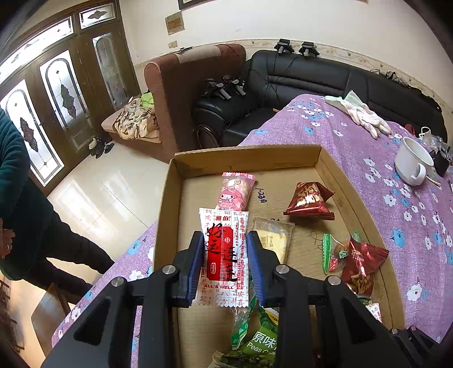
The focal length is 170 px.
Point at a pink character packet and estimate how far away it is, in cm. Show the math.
Position in the image: (236, 191)
Endpoints: (221, 189), (250, 195)
Size in the image = sqrt((250 - 221)^2 + (195 - 189)^2) = 30 px
Real size ≈ 3.3 cm
Depth = focal length * real size / size in the image = 170 * 3.3 / 30 = 18.7 cm
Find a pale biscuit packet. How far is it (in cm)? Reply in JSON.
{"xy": [273, 238], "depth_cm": 15.5}
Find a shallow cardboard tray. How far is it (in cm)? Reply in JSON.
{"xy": [243, 157], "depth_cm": 22.0}
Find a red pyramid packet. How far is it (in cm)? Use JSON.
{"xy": [309, 201], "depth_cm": 16.5}
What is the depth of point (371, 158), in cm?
24.4
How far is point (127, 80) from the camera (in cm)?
221.5
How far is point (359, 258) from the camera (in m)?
0.106
